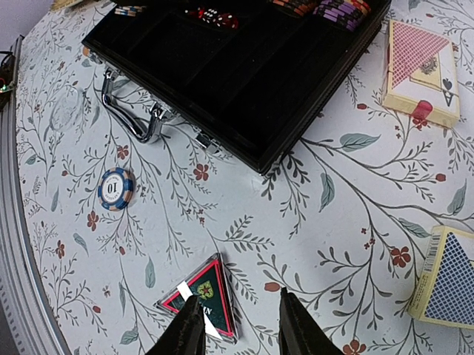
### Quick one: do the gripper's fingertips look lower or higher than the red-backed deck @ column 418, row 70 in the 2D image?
Lower.

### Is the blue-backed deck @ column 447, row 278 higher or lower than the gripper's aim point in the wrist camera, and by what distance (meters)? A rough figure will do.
0.02 m down.

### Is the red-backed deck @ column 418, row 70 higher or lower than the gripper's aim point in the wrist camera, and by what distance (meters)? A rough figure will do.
0.10 m up.

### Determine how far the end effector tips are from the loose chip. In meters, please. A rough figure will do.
0.16 m.

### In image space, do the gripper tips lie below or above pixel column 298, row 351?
Above.

